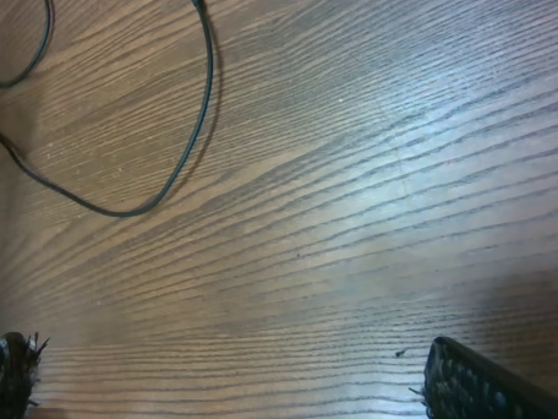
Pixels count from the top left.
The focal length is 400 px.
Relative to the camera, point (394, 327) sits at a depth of 9.9 in.
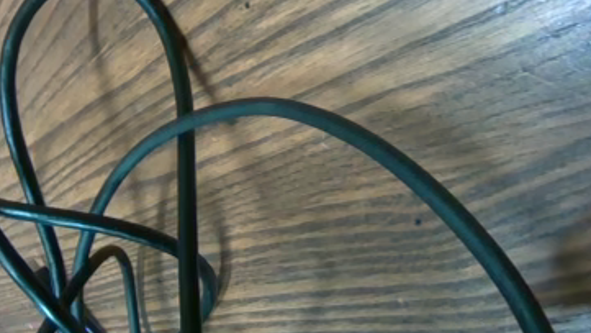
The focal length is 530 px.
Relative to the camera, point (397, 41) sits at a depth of 4.4 in.
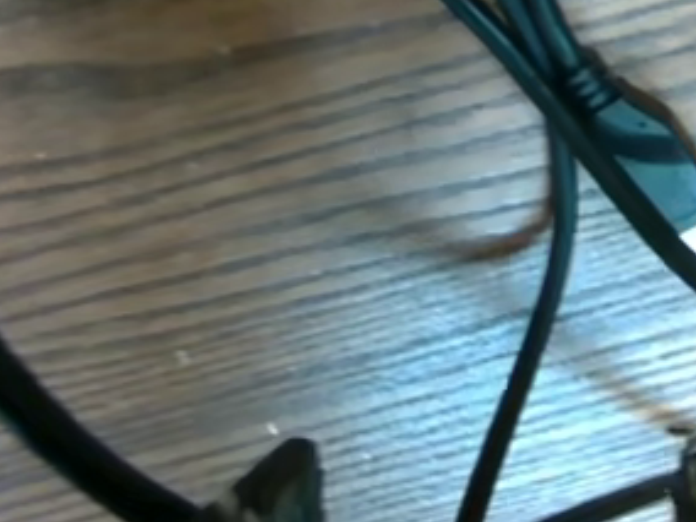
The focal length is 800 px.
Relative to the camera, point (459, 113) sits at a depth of 5.2 in.
